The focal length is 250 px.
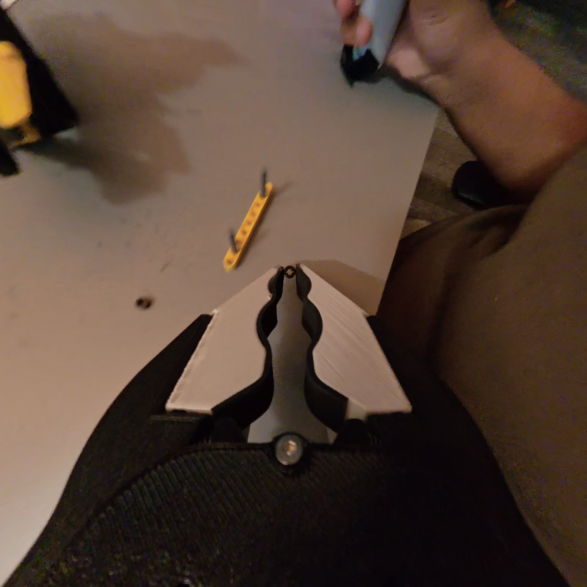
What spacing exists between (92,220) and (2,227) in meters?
0.051

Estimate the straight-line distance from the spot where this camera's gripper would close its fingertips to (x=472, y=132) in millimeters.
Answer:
253

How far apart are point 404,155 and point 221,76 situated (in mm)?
178

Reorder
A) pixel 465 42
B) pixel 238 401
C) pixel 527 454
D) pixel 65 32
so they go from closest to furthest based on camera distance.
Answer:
1. pixel 238 401
2. pixel 527 454
3. pixel 465 42
4. pixel 65 32

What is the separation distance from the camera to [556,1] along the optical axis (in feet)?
6.254

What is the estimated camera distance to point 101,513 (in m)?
0.044

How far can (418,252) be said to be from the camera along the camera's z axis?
19.9 cm

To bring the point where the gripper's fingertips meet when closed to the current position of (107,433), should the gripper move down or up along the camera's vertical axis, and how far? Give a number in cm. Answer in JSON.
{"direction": "down", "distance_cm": 4.7}

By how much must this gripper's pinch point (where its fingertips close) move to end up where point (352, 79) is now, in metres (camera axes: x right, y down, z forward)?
(0.057, -0.194, 0.087)

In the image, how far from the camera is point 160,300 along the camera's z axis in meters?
0.155

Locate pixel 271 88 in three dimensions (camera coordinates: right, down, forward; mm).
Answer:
(-20, -187, 224)

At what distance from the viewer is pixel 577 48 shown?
1741 mm

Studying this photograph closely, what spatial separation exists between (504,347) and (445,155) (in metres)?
1.532

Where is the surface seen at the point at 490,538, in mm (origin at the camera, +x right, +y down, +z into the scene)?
(33, 41, 41)

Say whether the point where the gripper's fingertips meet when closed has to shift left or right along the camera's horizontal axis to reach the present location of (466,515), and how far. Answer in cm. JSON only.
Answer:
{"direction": "right", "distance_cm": 3.0}

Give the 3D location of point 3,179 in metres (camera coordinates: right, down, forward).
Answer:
(-0.196, -0.077, 0.167)

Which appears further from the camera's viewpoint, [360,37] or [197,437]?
[360,37]

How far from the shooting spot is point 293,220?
0.608ft

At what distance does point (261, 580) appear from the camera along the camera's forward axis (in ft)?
0.121

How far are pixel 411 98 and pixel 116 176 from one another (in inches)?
10.85

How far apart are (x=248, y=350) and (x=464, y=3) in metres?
0.282

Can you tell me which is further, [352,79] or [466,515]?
[352,79]

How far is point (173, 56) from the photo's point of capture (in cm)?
22.1

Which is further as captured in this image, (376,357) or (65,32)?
(65,32)

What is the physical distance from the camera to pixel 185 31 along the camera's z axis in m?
0.233

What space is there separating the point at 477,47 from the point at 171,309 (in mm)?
307

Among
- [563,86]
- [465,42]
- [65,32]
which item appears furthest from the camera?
[563,86]
